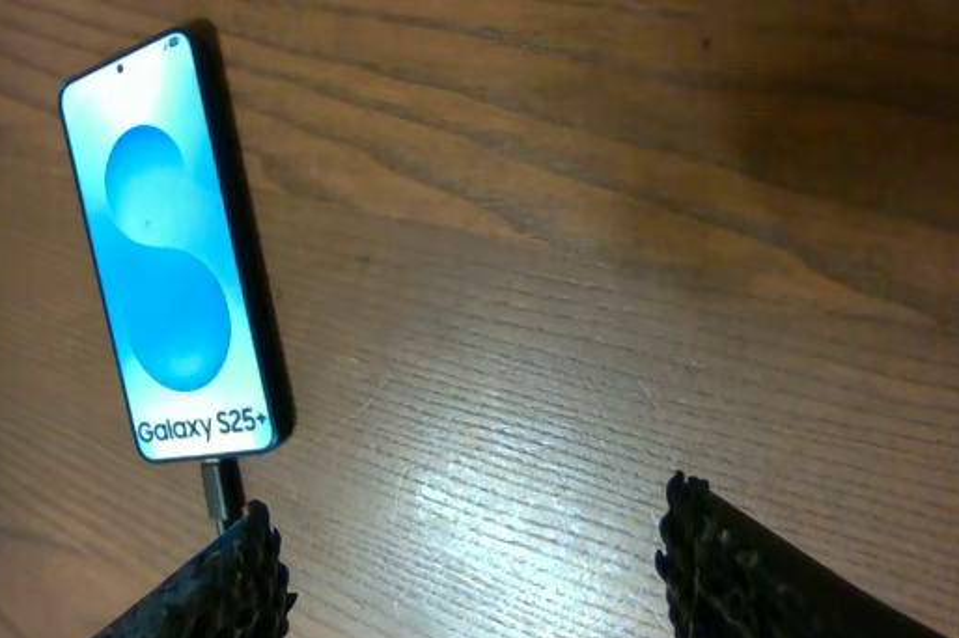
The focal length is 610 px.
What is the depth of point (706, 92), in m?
0.163
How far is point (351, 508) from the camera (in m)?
0.220
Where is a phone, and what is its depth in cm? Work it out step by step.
Position in the image: (146, 118)
Edge pixels: (132, 49), (221, 456)
Apparent size = √((221 − 132)² + (456 − 49)²) = 417 px
Actual size ≈ 15.2 cm
Distance from the camera = focal length × actual size / apparent size = 610 × 15.2 / 417 = 22.2 cm
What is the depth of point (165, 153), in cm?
21.8
